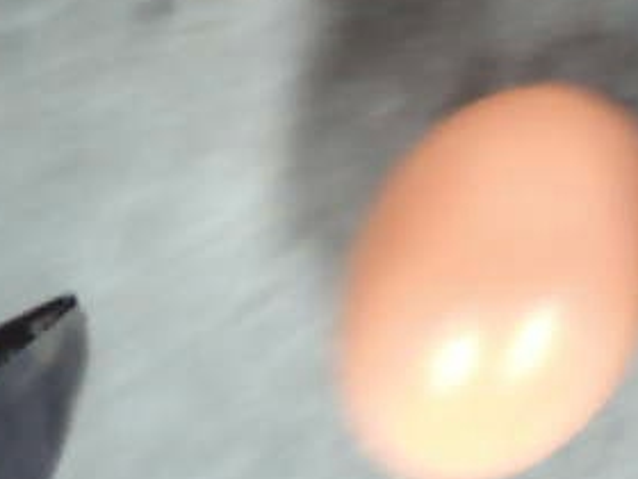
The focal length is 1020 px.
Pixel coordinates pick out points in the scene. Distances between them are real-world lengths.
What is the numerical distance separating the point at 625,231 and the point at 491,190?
1.9cm

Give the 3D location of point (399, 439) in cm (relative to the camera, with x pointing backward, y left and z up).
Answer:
(-14.5, -1.1, -2.7)

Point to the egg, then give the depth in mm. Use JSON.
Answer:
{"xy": [502, 279], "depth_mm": 135}

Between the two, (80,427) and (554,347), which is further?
(80,427)

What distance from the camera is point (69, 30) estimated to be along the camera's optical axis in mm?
185

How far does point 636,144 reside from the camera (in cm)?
14.0

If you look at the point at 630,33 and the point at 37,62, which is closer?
the point at 630,33

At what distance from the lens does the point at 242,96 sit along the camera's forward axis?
0.179 meters

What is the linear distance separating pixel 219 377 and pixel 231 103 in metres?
0.048

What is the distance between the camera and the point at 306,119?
17.6 centimetres

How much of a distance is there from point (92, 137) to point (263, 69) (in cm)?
3.4

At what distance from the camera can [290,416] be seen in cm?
18.6

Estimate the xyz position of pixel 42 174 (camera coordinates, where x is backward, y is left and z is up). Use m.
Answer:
(-0.191, 0.049, 0.012)

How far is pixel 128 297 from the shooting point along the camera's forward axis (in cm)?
19.1

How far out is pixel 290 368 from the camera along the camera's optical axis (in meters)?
0.185

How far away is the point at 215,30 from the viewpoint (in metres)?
0.178

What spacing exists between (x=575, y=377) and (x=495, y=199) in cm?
2.6

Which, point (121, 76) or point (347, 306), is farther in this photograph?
point (121, 76)
